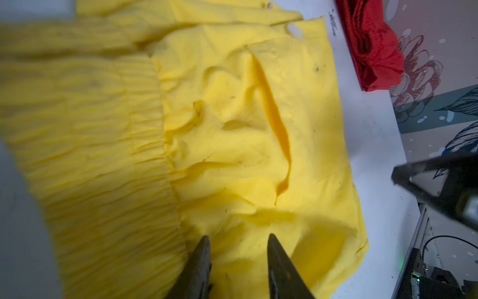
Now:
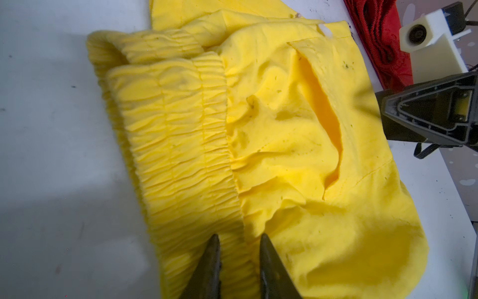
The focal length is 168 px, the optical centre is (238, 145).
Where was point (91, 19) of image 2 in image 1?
out of view
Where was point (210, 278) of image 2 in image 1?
on the gripper
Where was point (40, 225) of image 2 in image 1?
out of view
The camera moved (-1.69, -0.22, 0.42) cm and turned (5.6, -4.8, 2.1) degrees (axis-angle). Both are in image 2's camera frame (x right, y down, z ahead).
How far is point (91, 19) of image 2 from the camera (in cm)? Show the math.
In image 1: out of view, so can't triangulate
Depth by eye: about 10.4 cm
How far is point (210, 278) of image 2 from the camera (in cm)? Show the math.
In image 1: it moves with the camera, so can't triangulate
Depth by eye: about 6.7 cm
